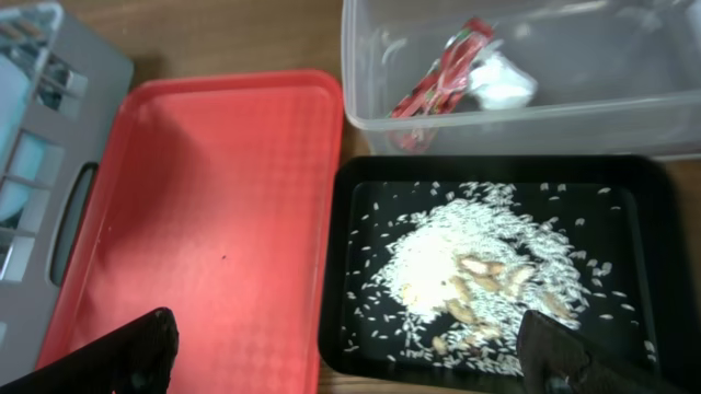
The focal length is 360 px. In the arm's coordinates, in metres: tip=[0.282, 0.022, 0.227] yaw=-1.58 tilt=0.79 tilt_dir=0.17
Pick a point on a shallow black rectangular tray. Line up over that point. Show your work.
Shallow black rectangular tray: pixel (639, 240)
Going straight down, the gripper lands at: (396, 325)
Offset right in the image ≈ 0.203 m
Offset up in the image ≈ 0.067 m
Image right, in the arm's axes = (cos(yaw), sin(yaw)) = (cos(-1.58), sin(-1.58)) = (-0.009, -1.000)
Image up, in the arm's axes = (-sin(yaw), cos(yaw)) = (1.000, -0.009)
Move = offset right × image right + offset up × image up = 0.203 × (-0.009, -1.000) + 0.067 × (1.000, -0.009) = (0.065, -0.204) m
Target = tip + move = (0.282, 0.022) + (0.065, -0.204) = (0.347, -0.182) m
Length of the move = √(0.065² + (-0.204)²) = 0.214 m
Lined up already (within 0.02 m)? 0.214 ≥ 0.02, so no
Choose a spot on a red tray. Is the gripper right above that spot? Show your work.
Red tray: pixel (200, 242)
Going straight down, the gripper lands at: (396, 325)
Offset right in the image ≈ -0.203 m
Offset up in the image ≈ 0.082 m
Image right, in the arm's axes = (cos(yaw), sin(yaw)) = (cos(-1.58), sin(-1.58)) = (-0.009, -1.000)
Image up, in the arm's axes = (-sin(yaw), cos(yaw)) = (1.000, -0.009)
Move = offset right × image right + offset up × image up = -0.203 × (-0.009, -1.000) + 0.082 × (1.000, -0.009) = (0.084, 0.202) m
Target = tip + move = (0.282, 0.022) + (0.084, 0.202) = (0.366, 0.224) m
Length of the move = √(0.084² + 0.202²) = 0.219 m
Lined up (within 0.02 m)? 0.219 ≥ 0.02, so no
